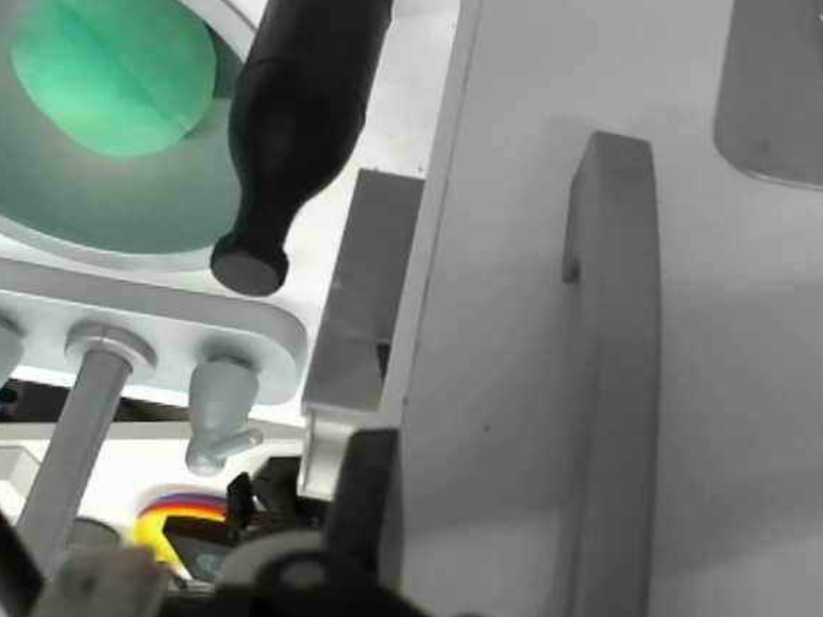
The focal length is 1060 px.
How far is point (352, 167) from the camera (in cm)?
36.7
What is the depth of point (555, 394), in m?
0.196
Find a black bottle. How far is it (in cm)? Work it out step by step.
Location: (307, 74)
Edge pixels: (233, 97), (359, 130)
Size in the image = √((359 − 233)² + (130 − 97)²) = 130 px
True size ≈ 3.2 cm
Depth = focal length × true size ÷ size in the image = 1060 × 3.2 ÷ 130 = 26.1 cm
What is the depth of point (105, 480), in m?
1.215
